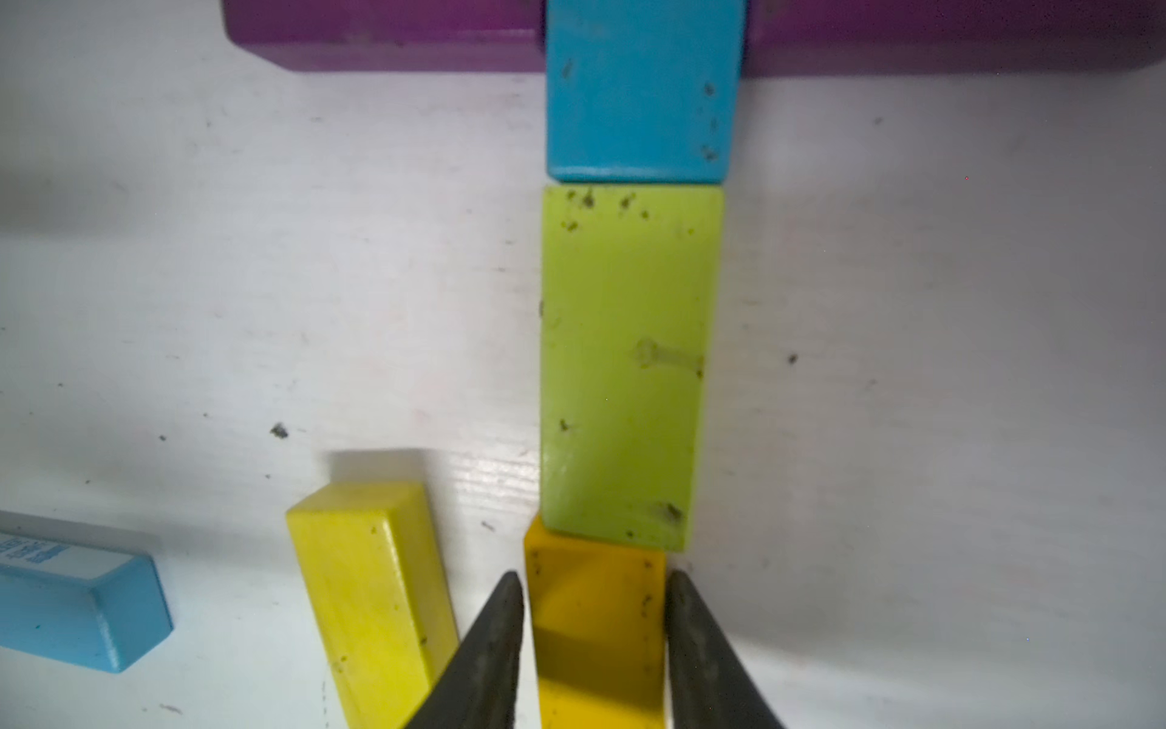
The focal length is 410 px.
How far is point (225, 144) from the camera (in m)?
0.090
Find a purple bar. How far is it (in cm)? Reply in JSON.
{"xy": [379, 31], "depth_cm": 6.9}
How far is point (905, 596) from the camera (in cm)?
8.7
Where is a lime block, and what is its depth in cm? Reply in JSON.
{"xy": [625, 365], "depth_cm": 7.1}
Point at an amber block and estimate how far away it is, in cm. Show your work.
Pixel: (597, 644)
Edges: (532, 622), (663, 622)
Apparent size = 663 − 532 = 131 px
Real size ≈ 2.7 cm
Depth = focal length × real size / apparent size = 410 × 2.7 / 131 = 8.5 cm
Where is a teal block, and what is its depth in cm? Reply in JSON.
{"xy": [637, 95], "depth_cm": 6.2}
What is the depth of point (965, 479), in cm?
8.0
